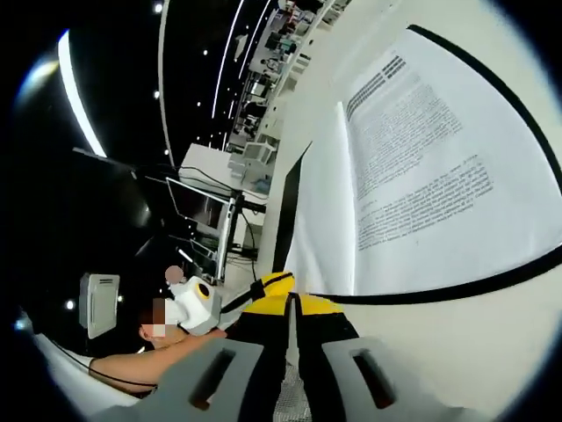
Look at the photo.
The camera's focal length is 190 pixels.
1. Need the closer of the spot at pixel (266,132) and the spot at pixel (326,91) to the camera.
That would be the spot at pixel (326,91).
2. Please tell me whether the spot at pixel (313,62) or the spot at pixel (421,182) is farther from the camera.
The spot at pixel (313,62) is further away.
3. I need to know if the spot at pixel (283,117) is closer than 100 centimeters to the camera. True or false?
false
